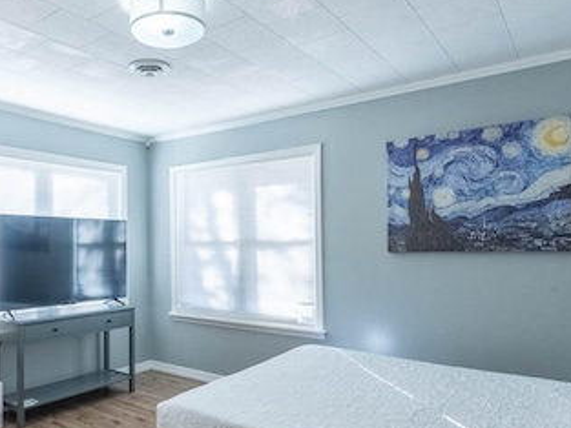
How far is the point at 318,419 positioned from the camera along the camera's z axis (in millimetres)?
1970

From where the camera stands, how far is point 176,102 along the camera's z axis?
3812 millimetres

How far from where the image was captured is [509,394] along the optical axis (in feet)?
7.83

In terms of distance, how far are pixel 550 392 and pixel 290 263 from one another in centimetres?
212

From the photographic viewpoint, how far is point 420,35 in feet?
9.49

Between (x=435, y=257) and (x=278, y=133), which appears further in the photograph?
(x=278, y=133)

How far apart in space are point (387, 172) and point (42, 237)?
8.65ft

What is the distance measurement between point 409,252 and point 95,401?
2718mm

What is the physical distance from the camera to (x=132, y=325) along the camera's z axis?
4.11 metres

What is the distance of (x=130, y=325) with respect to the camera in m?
4.10

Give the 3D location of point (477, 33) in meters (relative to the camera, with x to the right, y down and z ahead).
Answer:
(0.98, -0.96, 2.93)

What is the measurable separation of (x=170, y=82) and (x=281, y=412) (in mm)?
2327

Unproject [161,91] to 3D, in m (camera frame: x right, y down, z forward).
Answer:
(-0.93, -0.89, 3.53)

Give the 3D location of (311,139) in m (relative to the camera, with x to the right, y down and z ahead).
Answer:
(0.16, -0.59, 4.10)

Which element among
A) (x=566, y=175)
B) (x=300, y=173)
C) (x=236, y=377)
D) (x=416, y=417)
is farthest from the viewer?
(x=300, y=173)

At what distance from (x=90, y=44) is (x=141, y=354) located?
317 centimetres

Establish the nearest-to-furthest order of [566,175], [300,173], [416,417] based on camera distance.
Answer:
[416,417] < [566,175] < [300,173]

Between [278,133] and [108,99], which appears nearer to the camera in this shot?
[108,99]

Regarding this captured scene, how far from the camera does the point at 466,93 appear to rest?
140 inches

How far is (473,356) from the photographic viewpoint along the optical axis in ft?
11.2

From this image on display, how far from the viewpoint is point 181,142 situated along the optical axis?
4750mm

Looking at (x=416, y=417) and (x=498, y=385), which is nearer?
(x=416, y=417)

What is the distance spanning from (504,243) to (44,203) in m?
3.41
